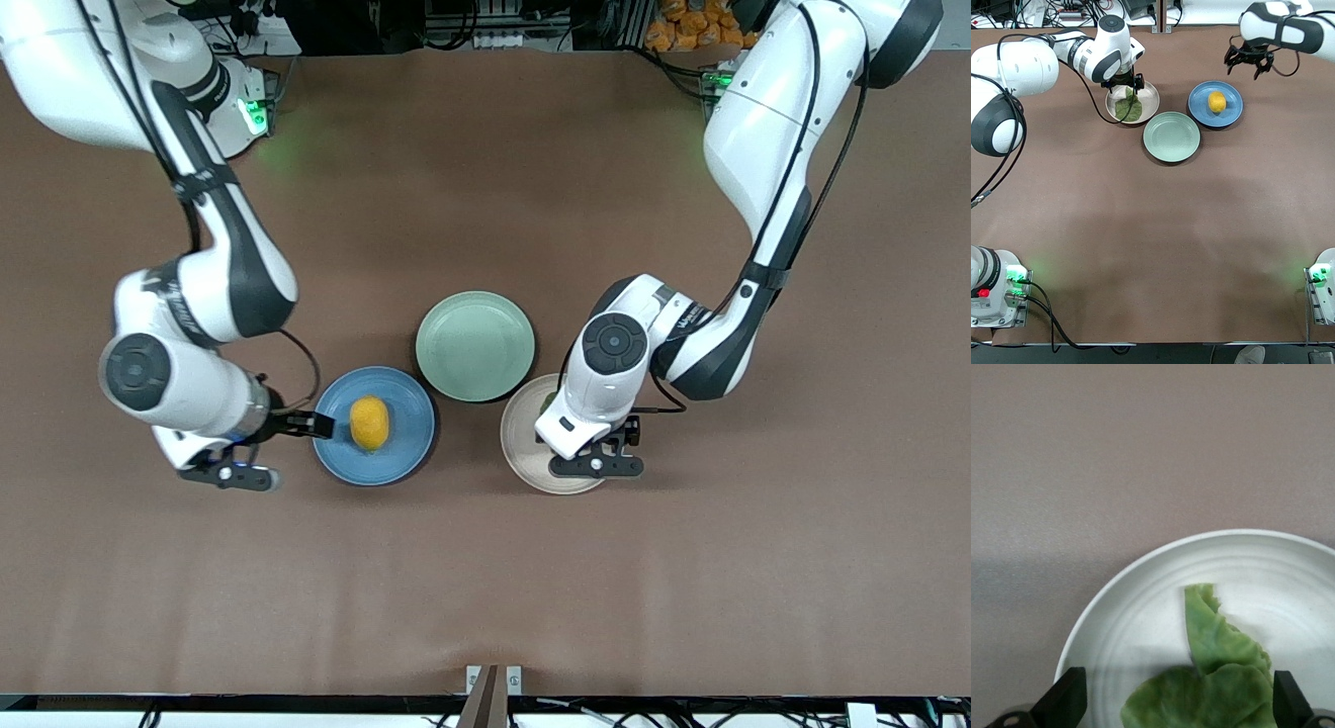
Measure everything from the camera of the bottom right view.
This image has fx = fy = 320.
<question>Estimate the sideways and vertical offset of the lettuce at (1211, 696) from the gripper's line of sight. I need it in centimeters.</question>
<answer>right: 1.6; down: 0.8</answer>
